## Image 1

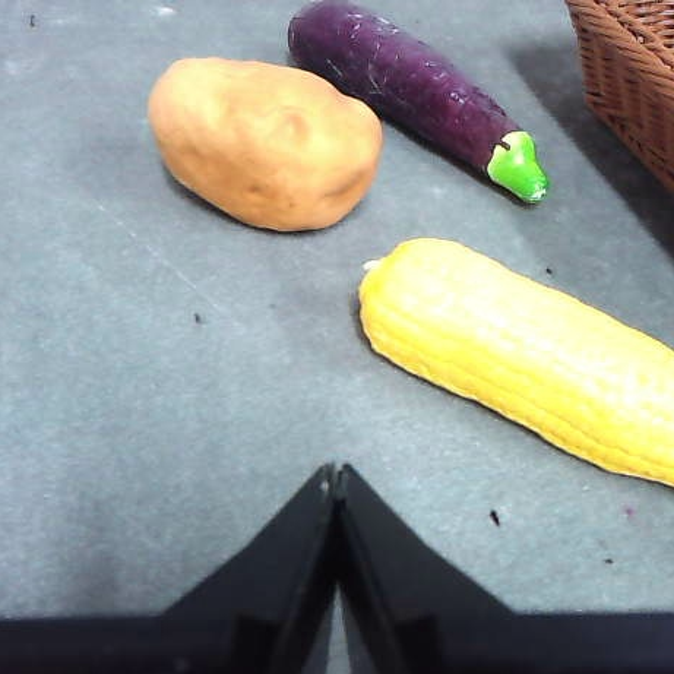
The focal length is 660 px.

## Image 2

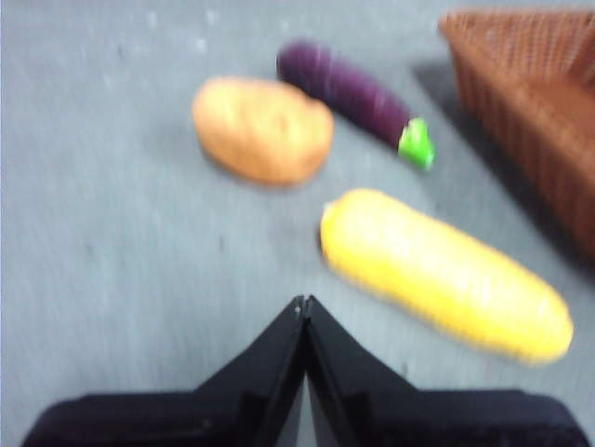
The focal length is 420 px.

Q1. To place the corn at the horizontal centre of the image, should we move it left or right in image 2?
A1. Left.

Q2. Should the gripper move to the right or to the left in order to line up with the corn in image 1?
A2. Right.

